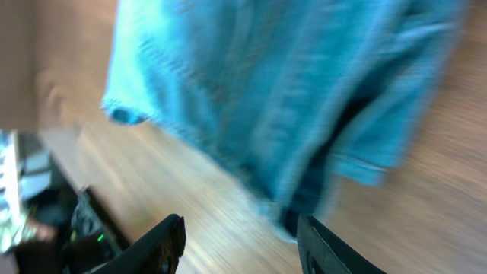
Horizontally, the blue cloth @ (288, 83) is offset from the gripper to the right.
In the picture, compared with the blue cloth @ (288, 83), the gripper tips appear lower.
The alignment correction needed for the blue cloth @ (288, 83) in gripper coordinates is 4 cm to the right and 3 cm up.
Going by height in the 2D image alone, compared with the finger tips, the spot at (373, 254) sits lower.
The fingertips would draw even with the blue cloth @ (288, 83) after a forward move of 13 cm.
